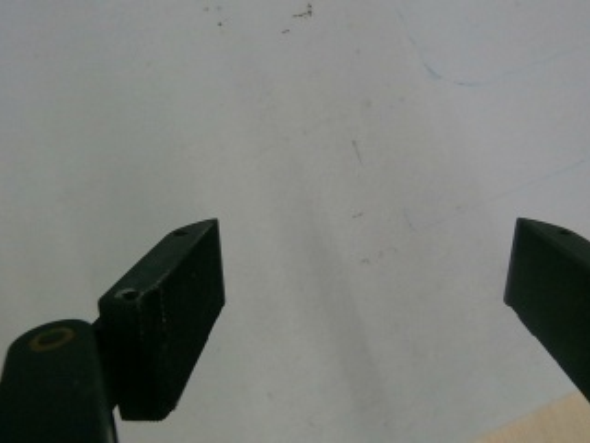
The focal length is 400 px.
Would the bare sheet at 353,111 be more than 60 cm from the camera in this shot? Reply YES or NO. NO
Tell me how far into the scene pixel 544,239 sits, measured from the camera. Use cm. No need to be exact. 8 cm
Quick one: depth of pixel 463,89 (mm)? 249 mm
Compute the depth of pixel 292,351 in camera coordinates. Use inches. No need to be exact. 9 in
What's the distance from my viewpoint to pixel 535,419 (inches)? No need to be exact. 9 in
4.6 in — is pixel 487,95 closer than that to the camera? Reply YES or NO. NO
